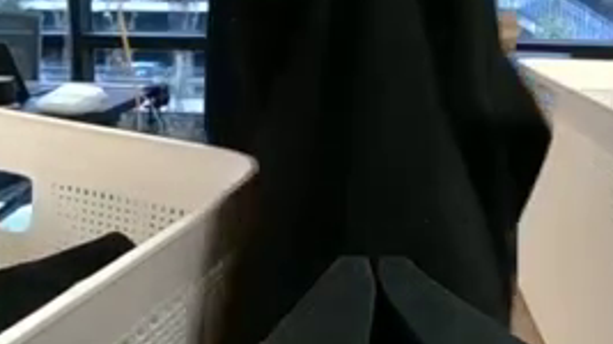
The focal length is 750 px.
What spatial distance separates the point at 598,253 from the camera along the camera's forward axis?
43.1 cm

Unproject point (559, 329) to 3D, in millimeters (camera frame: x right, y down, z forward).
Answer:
(176, 110, 525)

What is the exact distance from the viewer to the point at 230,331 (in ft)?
0.88

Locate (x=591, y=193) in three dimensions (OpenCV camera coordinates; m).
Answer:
(0.162, 0.012, 0.430)

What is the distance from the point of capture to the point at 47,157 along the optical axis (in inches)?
12.14

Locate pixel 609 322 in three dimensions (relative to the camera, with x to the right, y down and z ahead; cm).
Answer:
(16.8, 8.3, 41.7)

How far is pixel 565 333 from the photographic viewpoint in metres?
0.51

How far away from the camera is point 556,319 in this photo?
52.7 cm

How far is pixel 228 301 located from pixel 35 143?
4.48 inches

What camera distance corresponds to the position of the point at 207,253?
228mm

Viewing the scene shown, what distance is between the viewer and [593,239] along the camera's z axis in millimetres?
434

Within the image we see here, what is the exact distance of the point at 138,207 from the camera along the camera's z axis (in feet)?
0.97

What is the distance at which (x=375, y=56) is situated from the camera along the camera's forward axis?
223mm
